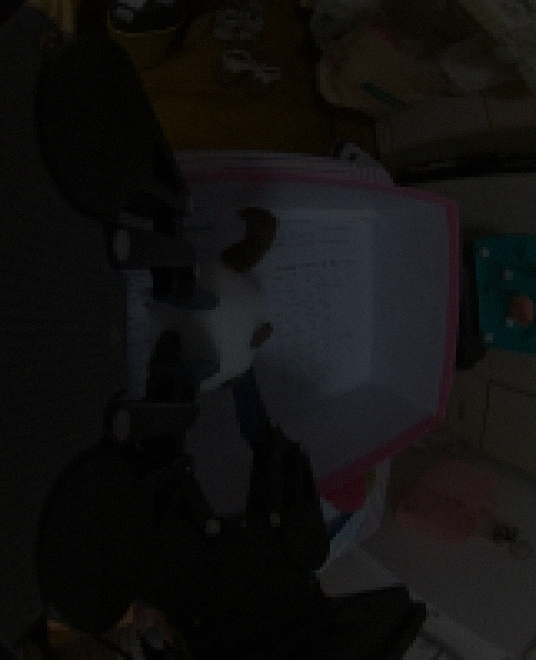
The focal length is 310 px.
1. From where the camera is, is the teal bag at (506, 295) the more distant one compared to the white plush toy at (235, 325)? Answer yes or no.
yes
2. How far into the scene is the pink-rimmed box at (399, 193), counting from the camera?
18.8 cm
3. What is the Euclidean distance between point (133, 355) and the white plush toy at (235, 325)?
10.2 cm
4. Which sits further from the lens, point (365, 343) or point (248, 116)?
point (248, 116)
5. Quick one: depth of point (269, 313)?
27.4 cm
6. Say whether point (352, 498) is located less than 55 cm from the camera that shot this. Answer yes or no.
yes
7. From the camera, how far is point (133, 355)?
21.9 cm
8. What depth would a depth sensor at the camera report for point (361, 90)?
69.0 cm
